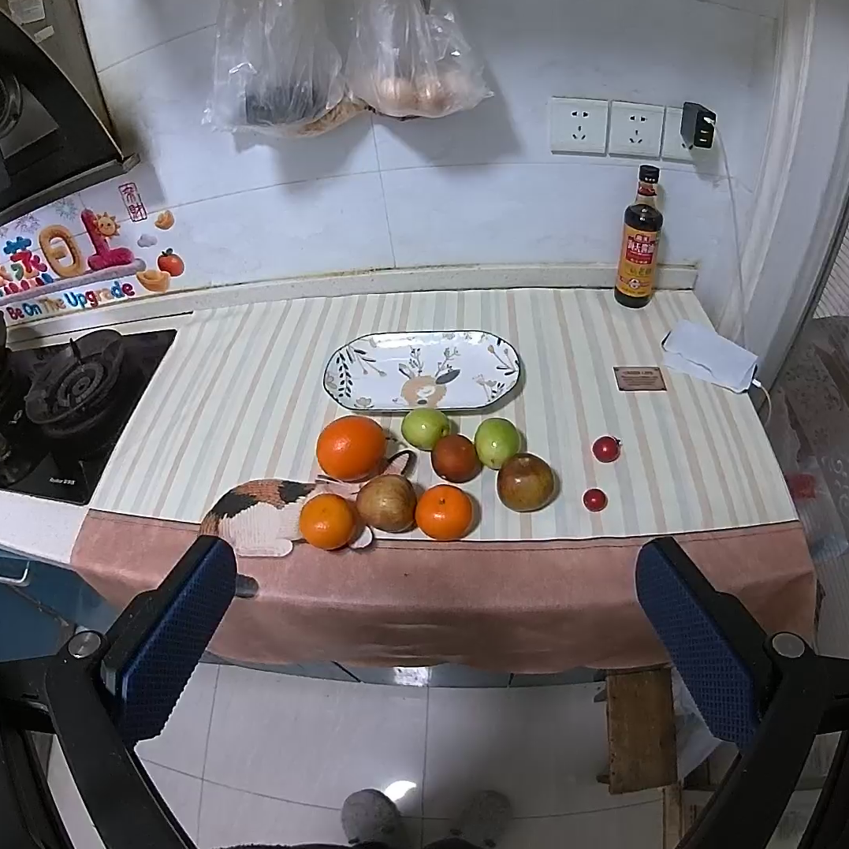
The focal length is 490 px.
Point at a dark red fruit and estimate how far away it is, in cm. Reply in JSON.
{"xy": [456, 456], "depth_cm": 56.5}
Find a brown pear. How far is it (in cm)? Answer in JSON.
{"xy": [386, 503], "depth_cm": 51.9}
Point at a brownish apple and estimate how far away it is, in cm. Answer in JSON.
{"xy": [524, 483], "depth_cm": 52.8}
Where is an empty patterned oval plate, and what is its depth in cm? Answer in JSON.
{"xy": [423, 370], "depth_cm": 71.9}
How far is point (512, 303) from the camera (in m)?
0.83
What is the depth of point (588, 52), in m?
0.54
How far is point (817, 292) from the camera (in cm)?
59.7
